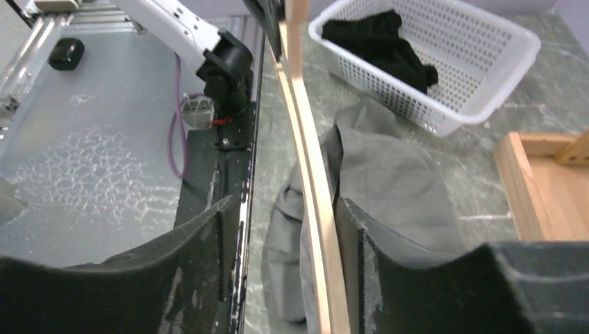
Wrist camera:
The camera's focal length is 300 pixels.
- am i right that point (460,95) is further from camera than point (472,223)
Return a boolean.
- True
- In this picture, how far from the camera is point (546,175)? No need to be exact.
- Approx. 50 cm
- Based on this photo, what's the distance between point (430,307) and point (521,165)? No need to be exact.
- Approx. 52 cm
- Quick one: point (398,239) nearer the lens than point (430,307)? Return a boolean.
- False
- Is the distance from the camera to point (521,165) greater than the distance to point (62,161)? Return a boolean.
- False
